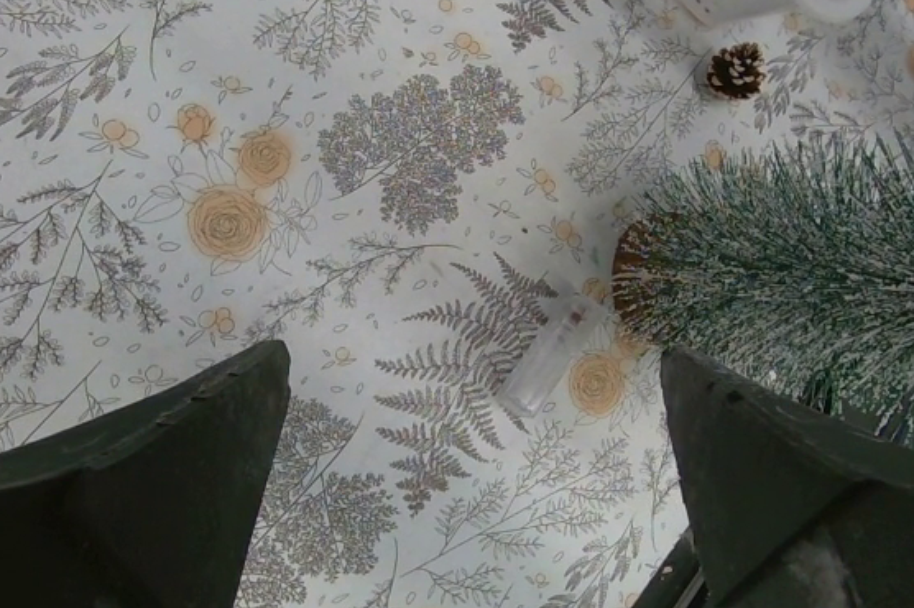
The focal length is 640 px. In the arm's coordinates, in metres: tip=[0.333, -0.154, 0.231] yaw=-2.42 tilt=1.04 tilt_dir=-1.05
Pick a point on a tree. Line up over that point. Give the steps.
Tree: at (814, 263)
Spot straight below the gripper: (345, 363)
Gap right in the picture ~ 0.157 m
Gap up in the picture ~ 0.041 m
Picture right, in the arm's axes = (cos(yaw), sin(yaw)) = (cos(-2.42), sin(-2.42)) = (-0.751, -0.661)
Picture up, in the arm's axes = (-sin(yaw), cos(yaw)) = (0.661, -0.751)
Move = gap right * picture right + gap up * picture up = 0.157 * (-0.751, -0.661) + 0.041 * (0.661, -0.751) = (-0.091, -0.135) m
New position = tip + move = (0.333, -0.154) + (-0.091, -0.135) = (0.242, -0.289) m
Length of the move = sqrt((-0.091)**2 + (-0.135)**2) = 0.163 m
Lined up already (within 0.02 m)? 0.163 >= 0.02, so no
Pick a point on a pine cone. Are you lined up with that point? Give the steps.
Pine cone: at (737, 66)
Spot straight below the gripper: (345, 363)
Gap right in the picture ~ 0.244 m
Gap up in the picture ~ 0.200 m
Picture right, in the arm's axes = (cos(yaw), sin(yaw)) = (cos(-2.42), sin(-2.42)) = (-0.751, -0.661)
Picture up, in the arm's axes = (-sin(yaw), cos(yaw)) = (0.661, -0.751)
Move = gap right * picture right + gap up * picture up = 0.244 * (-0.751, -0.661) + 0.200 * (0.661, -0.751) = (-0.051, -0.311) m
New position = tip + move = (0.333, -0.154) + (-0.051, -0.311) = (0.282, -0.465) m
Length of the move = sqrt((-0.051)**2 + (-0.311)**2) = 0.315 m
Lined up (within 0.02 m)? 0.315 >= 0.02, so no
